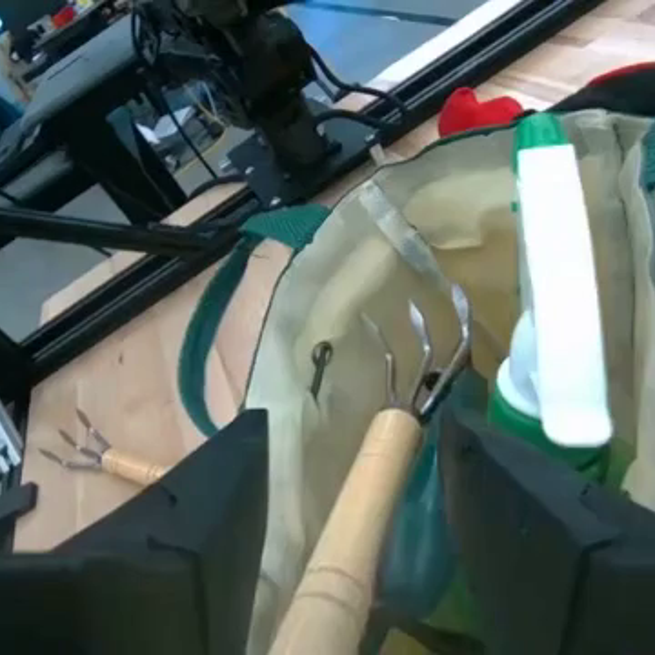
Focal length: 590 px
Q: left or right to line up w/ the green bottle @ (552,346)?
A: Right.
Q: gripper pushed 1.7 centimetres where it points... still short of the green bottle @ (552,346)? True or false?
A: True.
